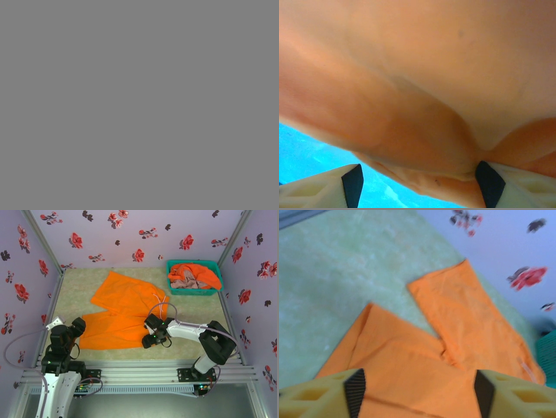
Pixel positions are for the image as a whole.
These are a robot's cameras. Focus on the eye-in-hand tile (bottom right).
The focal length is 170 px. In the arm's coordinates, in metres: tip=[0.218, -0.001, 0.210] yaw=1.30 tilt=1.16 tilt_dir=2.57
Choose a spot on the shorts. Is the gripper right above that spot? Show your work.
Shorts: pixel (422, 357)
Where the gripper would land: (339, 396)
Offset right in the image ≈ 0.140 m
Offset up in the image ≈ 0.082 m
Image right, in the arm's axes = (cos(yaw), sin(yaw)) = (cos(1.30), sin(1.30)) = (0.267, 0.964)
Image up, in the arm's axes = (-sin(yaw), cos(yaw)) = (-0.964, 0.267)
Move = offset right × image right + offset up × image up = 0.140 × (0.267, 0.964) + 0.082 × (-0.964, 0.267) = (-0.042, 0.157) m
Goal = tip + move = (0.218, -0.001) + (-0.042, 0.157) = (0.176, 0.156) m
Distance to move = √((-0.042)² + 0.157²) = 0.163 m
Lined up (within 0.02 m)? 0.163 ≥ 0.02, so no
